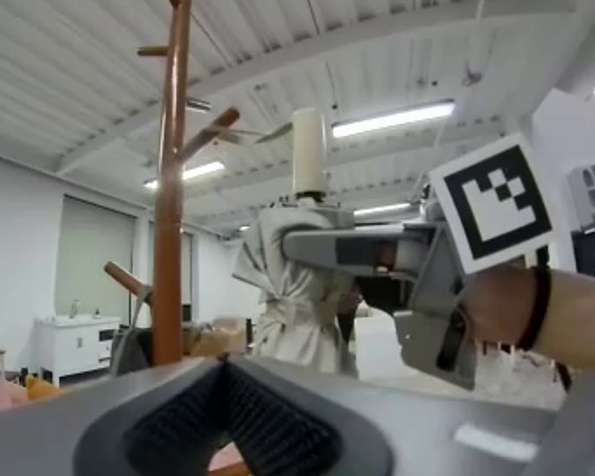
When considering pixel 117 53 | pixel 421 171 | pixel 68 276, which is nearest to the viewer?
pixel 117 53

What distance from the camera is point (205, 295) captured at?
15.347 ft

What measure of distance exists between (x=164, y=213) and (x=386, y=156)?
3.533 m

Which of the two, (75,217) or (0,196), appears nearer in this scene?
(0,196)

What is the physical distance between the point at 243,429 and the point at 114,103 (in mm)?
2677

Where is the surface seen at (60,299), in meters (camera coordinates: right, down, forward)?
(-2.850, 0.818, 2.323)

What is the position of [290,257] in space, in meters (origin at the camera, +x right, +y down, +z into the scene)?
(-0.005, 0.015, 0.215)

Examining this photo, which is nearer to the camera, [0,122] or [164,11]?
[164,11]

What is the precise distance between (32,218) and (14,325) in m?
1.292

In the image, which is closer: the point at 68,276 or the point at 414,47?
the point at 414,47

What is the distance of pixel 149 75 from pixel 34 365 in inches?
132.03

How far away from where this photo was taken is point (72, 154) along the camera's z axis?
2.224m

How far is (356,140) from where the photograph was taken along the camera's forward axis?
129.08 inches

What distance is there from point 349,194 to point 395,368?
2902mm

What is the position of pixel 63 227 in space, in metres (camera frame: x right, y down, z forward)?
(-2.940, -0.119, 2.471)

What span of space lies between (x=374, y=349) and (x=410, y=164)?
8.910ft

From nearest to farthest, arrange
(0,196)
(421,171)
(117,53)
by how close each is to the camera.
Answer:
(117,53) → (0,196) → (421,171)

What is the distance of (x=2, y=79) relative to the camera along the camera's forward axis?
1.021 meters

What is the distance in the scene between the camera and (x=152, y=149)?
2.648 meters

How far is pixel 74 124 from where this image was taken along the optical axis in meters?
1.858

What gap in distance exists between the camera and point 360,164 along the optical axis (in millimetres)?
3882

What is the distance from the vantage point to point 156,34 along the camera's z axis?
51.65 inches

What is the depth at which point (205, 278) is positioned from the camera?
4756 mm
